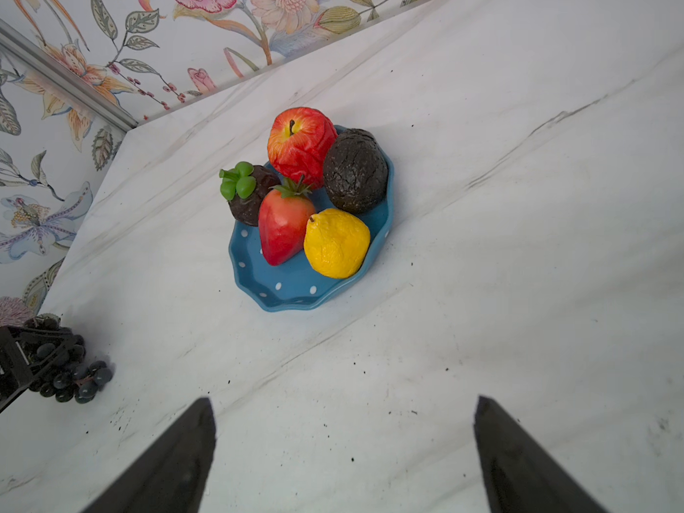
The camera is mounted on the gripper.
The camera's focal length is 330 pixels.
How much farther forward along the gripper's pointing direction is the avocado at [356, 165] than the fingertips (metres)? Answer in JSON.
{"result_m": 0.208}
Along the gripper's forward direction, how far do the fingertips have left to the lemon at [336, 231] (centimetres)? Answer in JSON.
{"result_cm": 17.9}
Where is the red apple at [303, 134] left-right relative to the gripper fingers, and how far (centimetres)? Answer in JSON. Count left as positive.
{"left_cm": 4.0}
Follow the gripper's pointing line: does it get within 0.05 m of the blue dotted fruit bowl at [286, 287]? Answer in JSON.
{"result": false}
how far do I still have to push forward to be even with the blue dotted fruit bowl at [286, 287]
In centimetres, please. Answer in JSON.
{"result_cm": 21.0}
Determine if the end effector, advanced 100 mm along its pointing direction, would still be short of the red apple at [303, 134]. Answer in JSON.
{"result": true}
